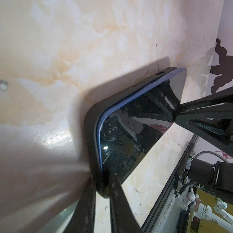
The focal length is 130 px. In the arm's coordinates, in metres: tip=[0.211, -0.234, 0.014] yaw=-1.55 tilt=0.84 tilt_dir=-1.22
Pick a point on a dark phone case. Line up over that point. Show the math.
Dark phone case: pixel (90, 131)
Where the gripper would land: (100, 186)
Error right in the picture ≈ -0.010 m
Error up in the picture ≈ 0.042 m
Picture right, in the arm's axes = (cos(yaw), sin(yaw)) = (cos(-1.55), sin(-1.55)) = (0.021, -1.000)
Picture up, in the arm's axes = (-sin(yaw), cos(yaw)) = (1.000, 0.021)
Move = error right · picture right + error up · picture up = -0.010 · (0.021, -1.000) + 0.042 · (1.000, 0.021) = (0.042, 0.011) m
Target = tip + move = (0.211, -0.234) + (0.042, 0.011) = (0.253, -0.223) m
Distance to move = √(0.042² + 0.011²) = 0.043 m
Lined up before moving (within 0.02 m)? 0.043 ≥ 0.02, so no
